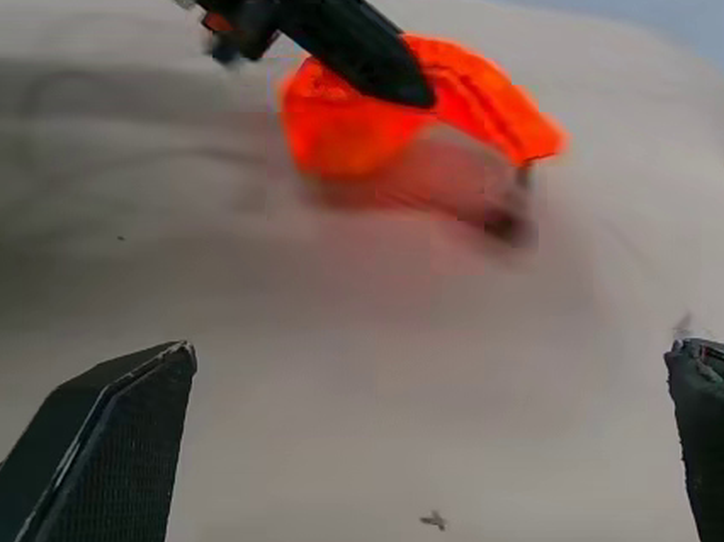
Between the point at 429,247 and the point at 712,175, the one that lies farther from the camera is the point at 712,175.
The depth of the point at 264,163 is 37.8 cm.
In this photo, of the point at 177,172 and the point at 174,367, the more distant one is the point at 177,172.
